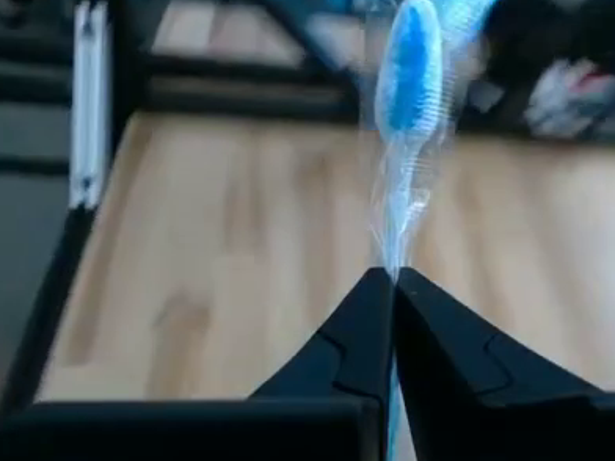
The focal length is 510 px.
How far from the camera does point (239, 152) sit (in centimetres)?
44.7

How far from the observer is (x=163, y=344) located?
346 millimetres

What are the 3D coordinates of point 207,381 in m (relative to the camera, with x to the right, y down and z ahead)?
(-0.062, 0.095, 0.334)

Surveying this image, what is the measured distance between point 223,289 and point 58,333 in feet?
0.349

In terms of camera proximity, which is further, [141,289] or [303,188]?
[303,188]

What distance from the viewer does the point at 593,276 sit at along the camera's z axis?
1.319 feet

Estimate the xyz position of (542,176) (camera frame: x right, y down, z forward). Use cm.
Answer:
(22.1, -5.1, 46.2)

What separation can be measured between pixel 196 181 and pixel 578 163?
0.358 metres

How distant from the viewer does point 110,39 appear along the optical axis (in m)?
0.398

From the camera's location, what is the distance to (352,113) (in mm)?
471

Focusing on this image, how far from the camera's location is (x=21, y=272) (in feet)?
1.204

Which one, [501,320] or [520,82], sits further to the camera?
[520,82]

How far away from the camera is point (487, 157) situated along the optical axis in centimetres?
46.9

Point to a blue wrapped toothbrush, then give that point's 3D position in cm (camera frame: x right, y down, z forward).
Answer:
(408, 87), at (2.5, -3.5, 12.1)

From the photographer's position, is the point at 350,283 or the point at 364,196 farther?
the point at 364,196

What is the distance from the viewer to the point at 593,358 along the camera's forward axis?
0.362 meters

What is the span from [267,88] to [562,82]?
10.92 inches

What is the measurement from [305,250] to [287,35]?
0.564 ft
